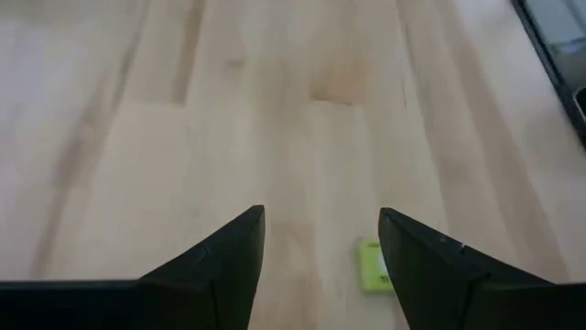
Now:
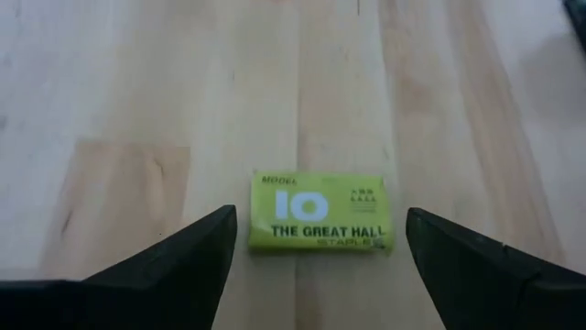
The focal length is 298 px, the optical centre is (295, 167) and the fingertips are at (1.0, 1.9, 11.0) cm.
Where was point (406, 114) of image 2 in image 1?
[449, 185]
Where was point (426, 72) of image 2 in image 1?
[458, 151]
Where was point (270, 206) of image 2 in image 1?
[376, 264]
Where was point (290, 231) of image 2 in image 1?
[390, 279]
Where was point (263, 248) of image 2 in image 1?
[370, 291]
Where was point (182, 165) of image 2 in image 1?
[310, 237]
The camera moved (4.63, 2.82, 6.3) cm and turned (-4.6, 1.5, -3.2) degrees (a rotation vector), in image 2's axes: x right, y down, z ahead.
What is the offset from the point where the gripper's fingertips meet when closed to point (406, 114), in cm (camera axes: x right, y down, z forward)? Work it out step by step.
In image 1: (449, 185)
Lens distortion: small
Corrected for the turn = (449, 185) rotated by (4.6, -1.5, 3.2) degrees = (438, 169)
Parallax in y = 169 − 114 = 55 px
Pixels from centre = 169 − 167 = 2 px
Depth = (focal length × move down − pixels from centre × move ahead) ÷ parallax = (298 × 2.82 − 2 × 6.3) ÷ 55 = (840.36 − 12.6) ÷ 55 = 827.76 ÷ 55 = 15.1 cm
Right of the camera = (x − centre x) × depth ÷ focal length = (406 − 295) × 15.1 ÷ 298 = 5.6 cm
Down from the camera = (y − centre y) × depth ÷ focal length = (114 − 167) × 15.1 ÷ 298 = -2.7 cm
From the fingertips = (right, down, depth) − fingertips = (5.6, -2.7, 15.1) − (1.0, 1.9, 11.0) = (4.6, -4.6, 4.1) cm
Is that point where the fingertips would close? no
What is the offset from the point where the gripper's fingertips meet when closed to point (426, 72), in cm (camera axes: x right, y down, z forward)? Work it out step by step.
In image 1: (458, 151)
Lens distortion: small
Corrected for the turn = (458, 151) rotated by (4.6, -1.5, 3.2) degrees = (450, 136)
Parallax in y = 136 − 72 = 64 px
Pixels from centre = 136 − 167 = -31 px
Depth = (focal length × move down − pixels from centre × move ahead) ÷ parallax = (298 × 2.82 − (-31) × 6.3) ÷ 64 = (840.36 − (-195.3)) ÷ 64 = 1035.66 ÷ 64 = 16.2 cm
Right of the camera = (x − centre x) × depth ÷ focal length = (426 − 295) × 16.2 ÷ 298 = 7.1 cm
Down from the camera = (y − centre y) × depth ÷ focal length = (72 − 167) × 16.2 ÷ 298 = -5.2 cm
From the fingertips = (right, down, depth) − fingertips = (7.1, -5.2, 16.2) − (1.0, 1.9, 11.0) = (6.1, -7.1, 5.2) cm
Is that point where the fingertips would close? no
